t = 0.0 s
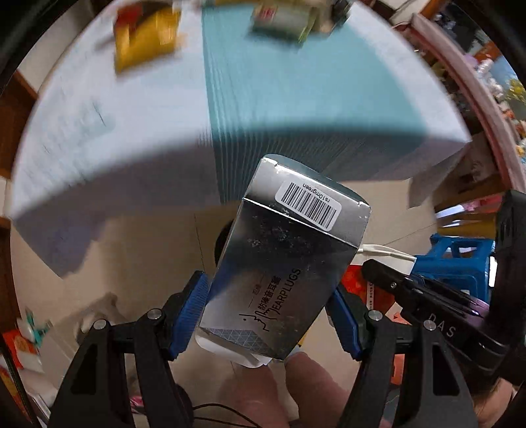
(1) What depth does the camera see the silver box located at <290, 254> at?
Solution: 0.088 m.
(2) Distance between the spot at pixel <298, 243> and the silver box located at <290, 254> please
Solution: 0.006 m.
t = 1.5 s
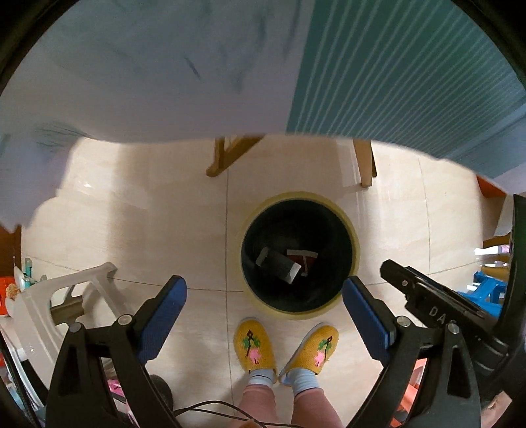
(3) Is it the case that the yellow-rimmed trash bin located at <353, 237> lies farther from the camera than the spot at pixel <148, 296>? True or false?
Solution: False.
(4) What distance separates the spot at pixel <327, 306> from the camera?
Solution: 0.340 m.
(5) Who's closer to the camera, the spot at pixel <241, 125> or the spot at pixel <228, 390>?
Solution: The spot at pixel <241, 125>.
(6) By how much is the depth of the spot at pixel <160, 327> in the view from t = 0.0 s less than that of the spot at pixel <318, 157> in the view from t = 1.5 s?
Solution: 0.560 m.
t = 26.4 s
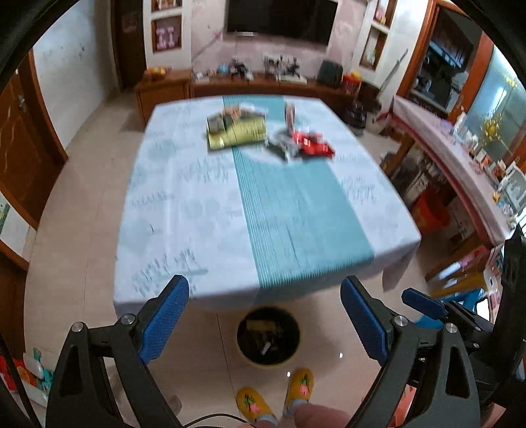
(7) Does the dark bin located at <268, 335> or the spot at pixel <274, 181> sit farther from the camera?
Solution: The dark bin located at <268, 335>.
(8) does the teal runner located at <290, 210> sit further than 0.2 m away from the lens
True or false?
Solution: True.
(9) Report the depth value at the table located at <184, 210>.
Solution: 0.349 m.
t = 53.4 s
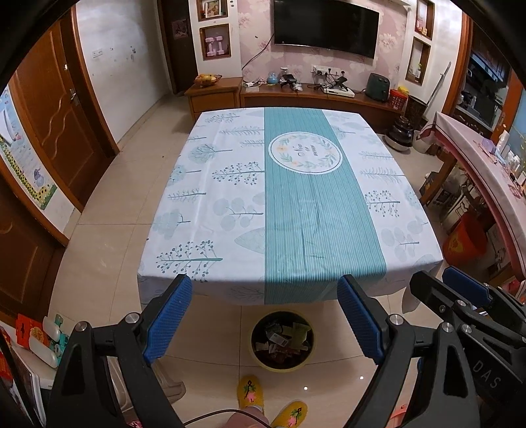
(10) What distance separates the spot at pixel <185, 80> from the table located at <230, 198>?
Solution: 3.537 m.
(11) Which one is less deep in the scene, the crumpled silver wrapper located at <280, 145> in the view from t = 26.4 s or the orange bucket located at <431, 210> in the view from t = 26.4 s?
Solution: The crumpled silver wrapper.
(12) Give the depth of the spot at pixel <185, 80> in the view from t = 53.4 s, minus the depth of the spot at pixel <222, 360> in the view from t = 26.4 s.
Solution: 1.953 m.
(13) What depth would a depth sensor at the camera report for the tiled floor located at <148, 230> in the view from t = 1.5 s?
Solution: 0.601 m.
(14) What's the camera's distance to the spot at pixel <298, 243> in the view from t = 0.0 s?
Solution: 0.086 m.
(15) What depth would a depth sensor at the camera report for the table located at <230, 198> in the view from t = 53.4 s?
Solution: 0.425 m.
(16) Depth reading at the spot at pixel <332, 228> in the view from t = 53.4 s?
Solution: 0.375 m.
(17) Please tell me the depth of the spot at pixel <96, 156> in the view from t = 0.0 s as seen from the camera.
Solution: 0.095 m.
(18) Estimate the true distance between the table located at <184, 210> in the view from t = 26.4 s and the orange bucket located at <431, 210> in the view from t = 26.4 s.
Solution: 1.494 m.
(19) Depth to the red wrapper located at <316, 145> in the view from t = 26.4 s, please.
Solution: 0.481 m.
